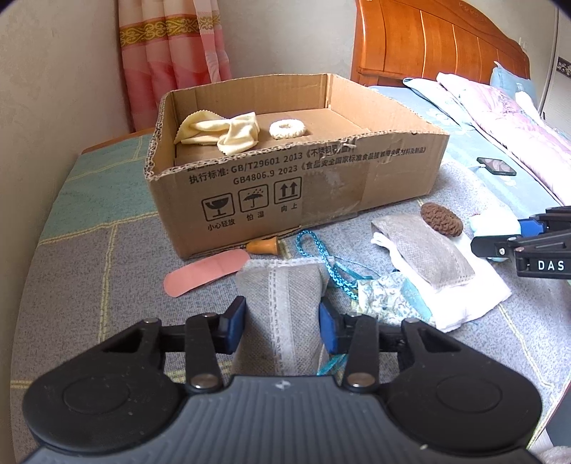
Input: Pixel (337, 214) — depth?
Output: Maybe 21.8 cm.
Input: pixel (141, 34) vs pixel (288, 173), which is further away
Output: Pixel (141, 34) sits farther back.
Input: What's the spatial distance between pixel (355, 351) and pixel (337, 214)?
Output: Looks like 15.6 cm.
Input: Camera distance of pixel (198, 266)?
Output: 18.6 cm.
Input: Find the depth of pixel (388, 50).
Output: Roughly 89.9 cm from the viewpoint.
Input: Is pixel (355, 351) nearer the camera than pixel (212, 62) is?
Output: yes
